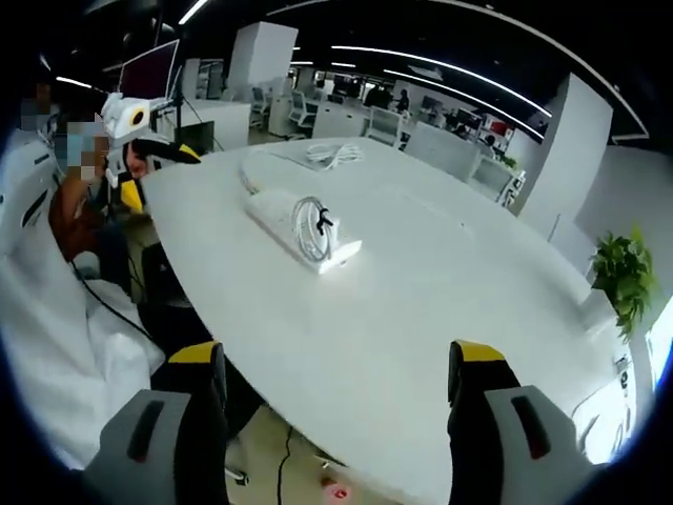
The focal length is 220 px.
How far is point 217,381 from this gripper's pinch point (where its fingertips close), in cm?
8.3

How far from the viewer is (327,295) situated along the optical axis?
283 millimetres

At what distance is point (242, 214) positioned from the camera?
1.236ft

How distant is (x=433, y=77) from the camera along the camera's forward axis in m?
3.45

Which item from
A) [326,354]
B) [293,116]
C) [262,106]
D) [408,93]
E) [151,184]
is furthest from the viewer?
[408,93]

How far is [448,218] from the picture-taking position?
0.56 metres

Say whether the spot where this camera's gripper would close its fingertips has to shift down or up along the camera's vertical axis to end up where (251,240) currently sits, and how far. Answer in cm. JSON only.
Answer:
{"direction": "up", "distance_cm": 7.1}

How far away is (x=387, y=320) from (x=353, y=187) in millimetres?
385

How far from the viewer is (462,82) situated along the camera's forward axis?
3.28 metres

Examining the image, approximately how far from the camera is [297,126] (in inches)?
130.14

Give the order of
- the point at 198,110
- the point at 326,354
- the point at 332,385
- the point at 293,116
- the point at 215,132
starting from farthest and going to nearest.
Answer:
the point at 293,116 → the point at 215,132 → the point at 198,110 → the point at 326,354 → the point at 332,385

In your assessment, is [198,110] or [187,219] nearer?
[187,219]

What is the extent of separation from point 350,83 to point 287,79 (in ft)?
5.79

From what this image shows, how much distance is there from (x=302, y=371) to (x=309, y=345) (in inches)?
1.28

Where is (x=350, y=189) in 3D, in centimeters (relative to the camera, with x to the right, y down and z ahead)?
(3.4, -15.2, 54.4)

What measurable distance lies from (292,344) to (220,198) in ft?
1.10

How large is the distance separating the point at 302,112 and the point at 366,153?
2.83 meters

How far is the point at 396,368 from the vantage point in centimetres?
22.0

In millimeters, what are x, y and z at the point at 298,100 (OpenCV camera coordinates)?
(-626, -2415, 2960)

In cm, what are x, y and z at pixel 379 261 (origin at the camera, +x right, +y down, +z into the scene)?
(6.8, 1.8, 35.6)

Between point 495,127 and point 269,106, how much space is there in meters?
4.86

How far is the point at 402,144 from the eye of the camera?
2.42 meters

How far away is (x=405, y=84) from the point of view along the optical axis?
3.88 m

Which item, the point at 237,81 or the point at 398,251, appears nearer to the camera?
the point at 398,251

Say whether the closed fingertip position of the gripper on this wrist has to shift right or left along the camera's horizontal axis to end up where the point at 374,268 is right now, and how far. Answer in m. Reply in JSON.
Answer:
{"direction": "right", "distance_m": 0.047}

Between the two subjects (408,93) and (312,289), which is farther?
(408,93)

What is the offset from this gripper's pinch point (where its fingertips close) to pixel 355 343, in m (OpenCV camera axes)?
(0.010, 0.051, 0.110)
